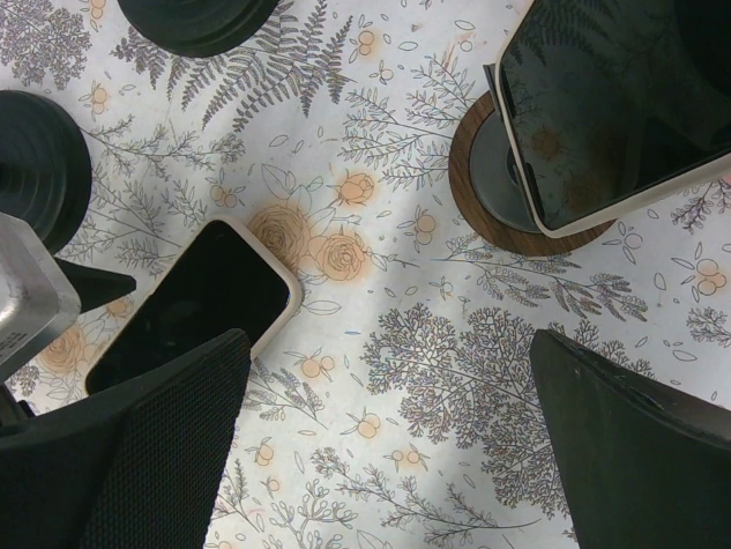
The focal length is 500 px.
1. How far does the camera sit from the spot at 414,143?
27.4 cm
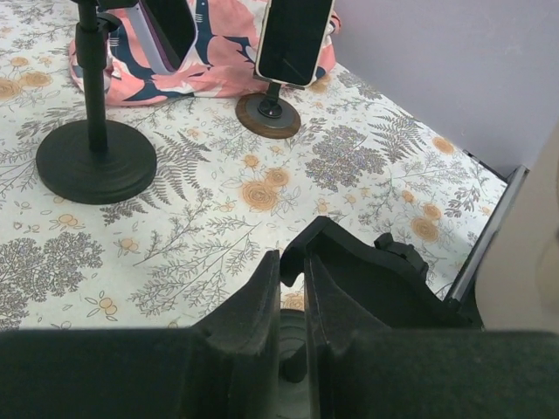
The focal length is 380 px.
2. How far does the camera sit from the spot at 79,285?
32.1 cm
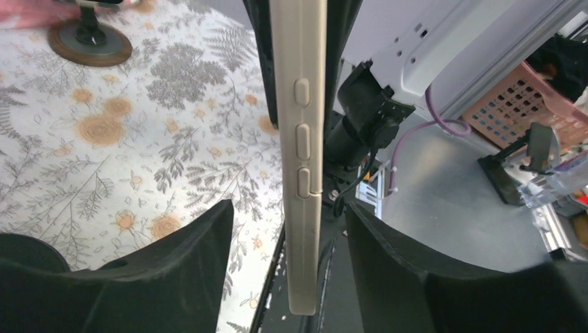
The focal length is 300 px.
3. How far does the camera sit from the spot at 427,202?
49.8 cm
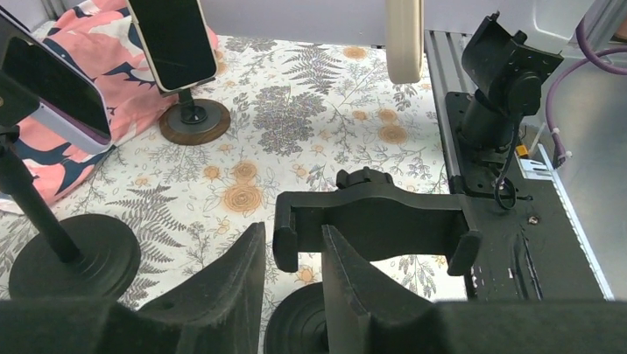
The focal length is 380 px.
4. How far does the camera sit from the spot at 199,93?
55.2 cm
